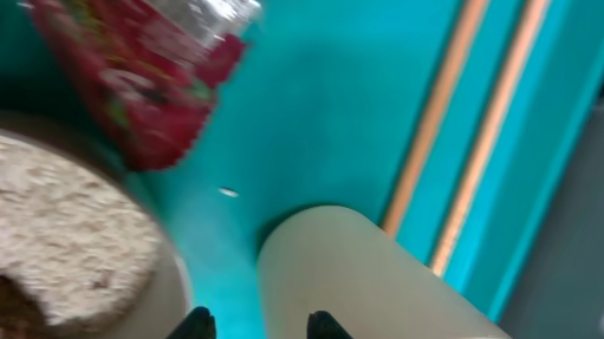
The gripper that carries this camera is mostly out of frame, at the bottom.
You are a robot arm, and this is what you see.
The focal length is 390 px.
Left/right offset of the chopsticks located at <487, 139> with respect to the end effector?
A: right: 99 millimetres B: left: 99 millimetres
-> A
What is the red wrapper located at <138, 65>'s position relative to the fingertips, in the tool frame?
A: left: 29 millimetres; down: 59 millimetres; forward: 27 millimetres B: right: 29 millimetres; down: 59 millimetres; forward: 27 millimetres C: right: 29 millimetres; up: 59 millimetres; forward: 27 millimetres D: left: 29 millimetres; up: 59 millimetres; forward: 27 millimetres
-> D
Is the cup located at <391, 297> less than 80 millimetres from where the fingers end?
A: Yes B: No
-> A
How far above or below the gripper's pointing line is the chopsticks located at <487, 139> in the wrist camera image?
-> up: 19 millimetres
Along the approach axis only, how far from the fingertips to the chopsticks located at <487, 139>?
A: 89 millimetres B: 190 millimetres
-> A
